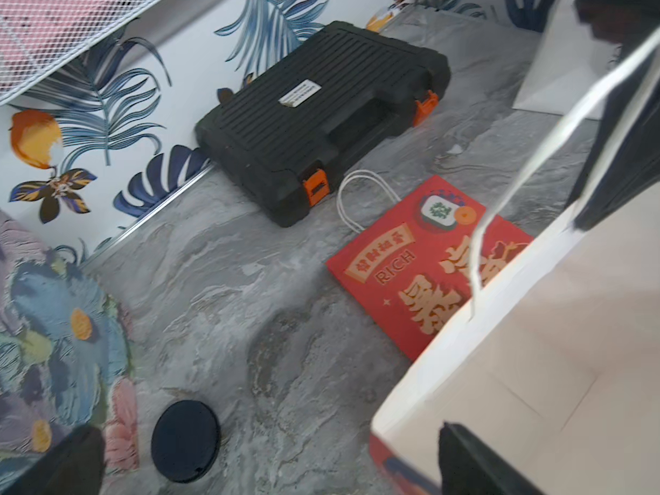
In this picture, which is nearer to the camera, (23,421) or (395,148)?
(23,421)

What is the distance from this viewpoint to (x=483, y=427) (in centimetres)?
35.7

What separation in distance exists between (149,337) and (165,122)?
343 millimetres

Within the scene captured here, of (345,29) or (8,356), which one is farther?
(345,29)

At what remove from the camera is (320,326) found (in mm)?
467

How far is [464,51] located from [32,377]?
0.804 meters

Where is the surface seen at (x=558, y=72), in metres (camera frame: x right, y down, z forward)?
(0.314, -0.232, 0.565)

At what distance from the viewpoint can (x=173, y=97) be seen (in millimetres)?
578

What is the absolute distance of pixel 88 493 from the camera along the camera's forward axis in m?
0.082

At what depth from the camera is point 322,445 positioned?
0.396 metres

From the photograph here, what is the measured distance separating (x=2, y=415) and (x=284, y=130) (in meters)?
0.469

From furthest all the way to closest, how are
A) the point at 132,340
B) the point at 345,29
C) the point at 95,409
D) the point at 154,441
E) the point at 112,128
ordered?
the point at 345,29
the point at 112,128
the point at 132,340
the point at 154,441
the point at 95,409

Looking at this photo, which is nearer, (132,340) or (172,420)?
(172,420)

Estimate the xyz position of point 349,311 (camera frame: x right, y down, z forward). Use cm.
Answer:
(2.1, 7.5, 47.3)

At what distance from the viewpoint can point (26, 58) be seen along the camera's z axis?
306 mm

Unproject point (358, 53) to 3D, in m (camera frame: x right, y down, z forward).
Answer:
(0.045, -0.317, 0.639)

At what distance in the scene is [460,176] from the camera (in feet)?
1.832

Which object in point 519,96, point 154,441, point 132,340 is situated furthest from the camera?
point 519,96

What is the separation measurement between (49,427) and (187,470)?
14.9 cm

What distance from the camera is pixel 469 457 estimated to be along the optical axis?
0.292ft

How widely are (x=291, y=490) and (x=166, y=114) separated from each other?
0.552 m

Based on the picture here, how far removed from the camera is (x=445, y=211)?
1.713 ft

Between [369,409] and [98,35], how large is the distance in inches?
18.54
